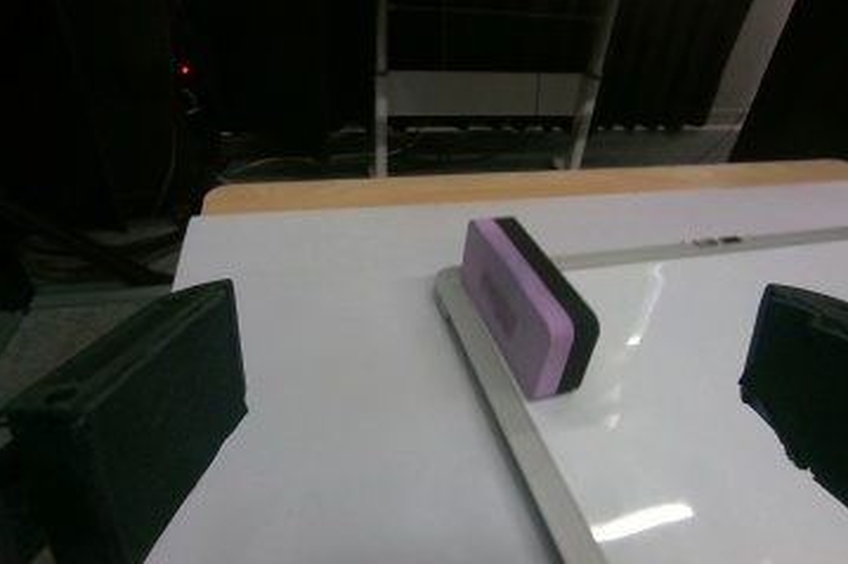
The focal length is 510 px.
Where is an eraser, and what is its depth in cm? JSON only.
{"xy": [539, 319], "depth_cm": 24.2}
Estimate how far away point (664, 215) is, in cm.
46.1
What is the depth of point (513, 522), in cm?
22.0
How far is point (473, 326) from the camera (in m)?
0.303
